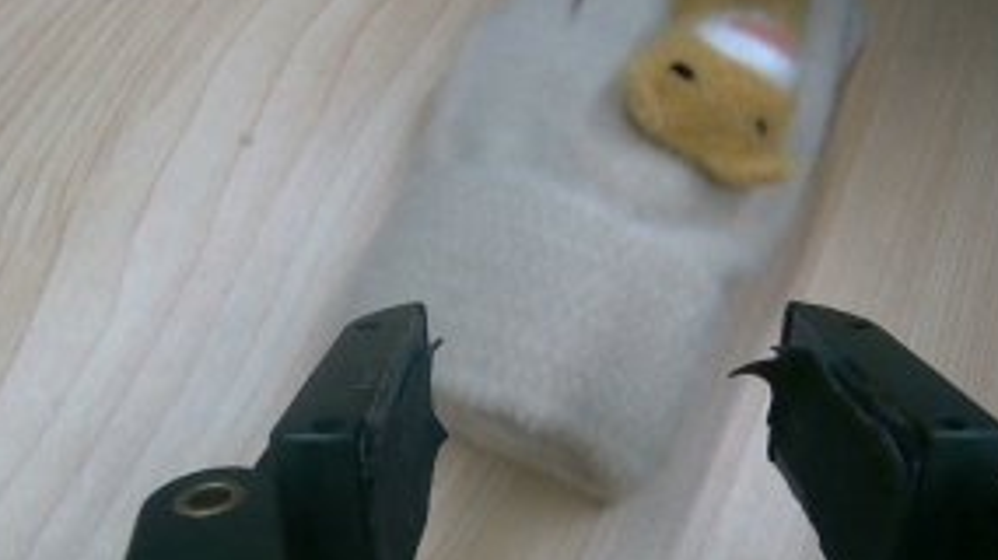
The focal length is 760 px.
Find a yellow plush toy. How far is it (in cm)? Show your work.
Location: (712, 71)
Edges: (638, 55), (797, 74)
Size in the image = √((797 − 638)² + (74 − 55)²) = 160 px
True size ≈ 3.3 cm
Depth = focal length × true size / size in the image = 760 × 3.3 / 160 = 15.7 cm
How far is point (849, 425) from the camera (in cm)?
8.8
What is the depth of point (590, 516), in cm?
17.9
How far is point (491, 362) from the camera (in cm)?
16.5
